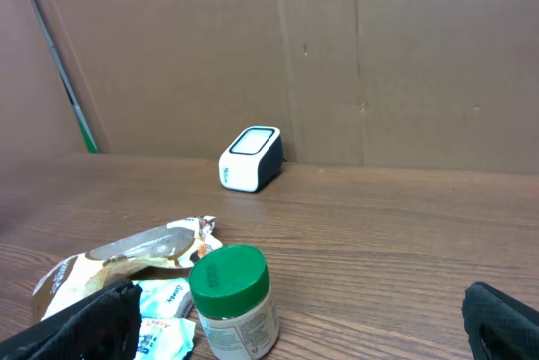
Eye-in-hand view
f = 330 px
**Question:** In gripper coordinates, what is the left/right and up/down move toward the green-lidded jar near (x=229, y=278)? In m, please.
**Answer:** 0.07 m to the left, then 0.11 m down

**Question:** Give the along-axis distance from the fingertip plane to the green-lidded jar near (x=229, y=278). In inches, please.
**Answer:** Roughly 5 in

